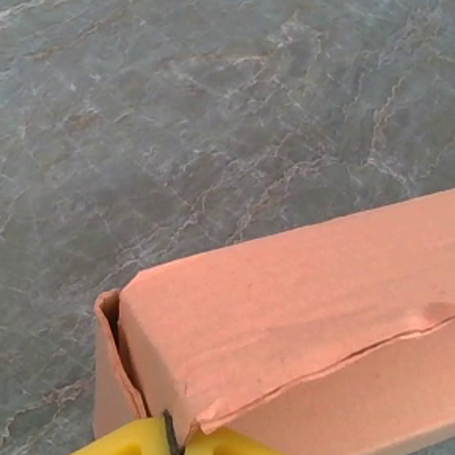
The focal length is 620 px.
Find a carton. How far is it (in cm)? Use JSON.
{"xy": [350, 341], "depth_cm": 9.5}
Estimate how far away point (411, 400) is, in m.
0.11
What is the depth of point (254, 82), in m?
0.29
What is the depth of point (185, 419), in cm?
8.6
